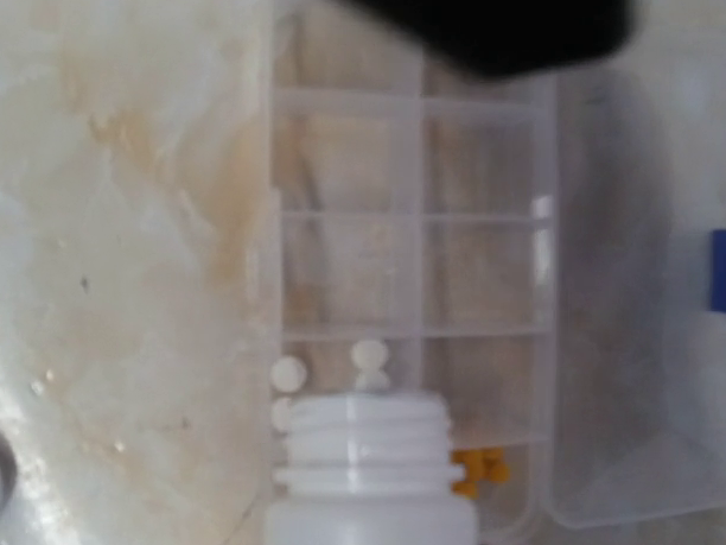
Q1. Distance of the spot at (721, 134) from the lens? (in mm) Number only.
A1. 168

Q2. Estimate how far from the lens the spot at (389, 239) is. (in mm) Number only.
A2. 144

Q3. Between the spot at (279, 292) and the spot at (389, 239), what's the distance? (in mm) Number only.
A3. 29

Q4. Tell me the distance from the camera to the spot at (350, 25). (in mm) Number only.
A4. 140

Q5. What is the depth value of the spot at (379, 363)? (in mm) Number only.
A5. 141

